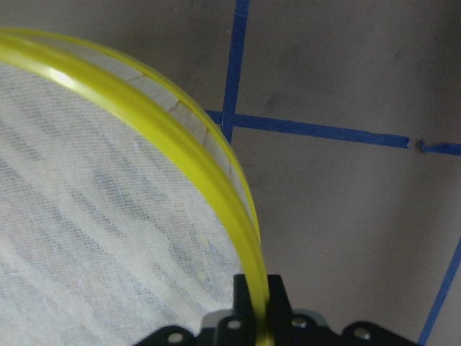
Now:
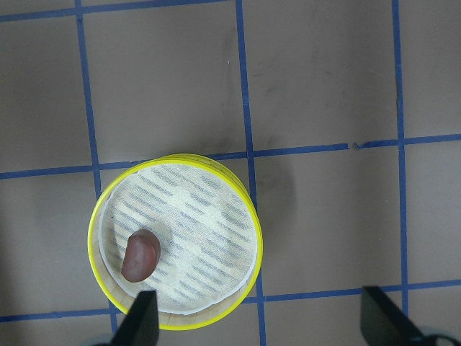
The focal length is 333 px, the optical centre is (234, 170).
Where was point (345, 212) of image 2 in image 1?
[365, 250]
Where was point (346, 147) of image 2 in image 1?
[405, 145]
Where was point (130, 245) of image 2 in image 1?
out of view
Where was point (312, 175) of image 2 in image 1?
[330, 180]
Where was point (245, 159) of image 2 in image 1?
[218, 126]
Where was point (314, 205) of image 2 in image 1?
[318, 229]
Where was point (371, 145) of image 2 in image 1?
[447, 150]
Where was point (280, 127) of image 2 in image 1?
[297, 80]
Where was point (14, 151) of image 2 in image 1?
out of view
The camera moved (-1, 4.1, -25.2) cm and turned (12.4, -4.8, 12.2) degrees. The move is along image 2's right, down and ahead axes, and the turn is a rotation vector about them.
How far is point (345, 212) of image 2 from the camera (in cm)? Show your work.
Same point in image 1: (365, 250)
Lens distortion: small
Corrected for the turn = (365, 250) rotated by (-12.4, 4.8, -12.2) degrees = (433, 299)
Parallax in x = 433 - 345 = 88 px
Pixels from centre = 433 - 234 = 199 px
Depth = (focal length * move right - pixels from centre * move ahead) / parallax = (333 * (-1) - 199 * (-25.2)) / 88 = (-333 - (-5014.8)) / 88 = 4681.8 / 88 = 53.2 cm
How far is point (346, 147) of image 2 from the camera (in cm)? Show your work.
Same point in image 1: (405, 145)
Lens distortion: small
Corrected for the turn = (405, 145) rotated by (-12.4, 4.8, -12.2) degrees = (439, 177)
Parallax in x = 439 - 346 = 93 px
Pixels from centre = 439 - 234 = 205 px
Depth = (focal length * move right - pixels from centre * move ahead) / parallax = (333 * (-1) - 205 * (-25.2)) / 93 = (-333 - (-5166)) / 93 = 4833 / 93 = 52.0 cm
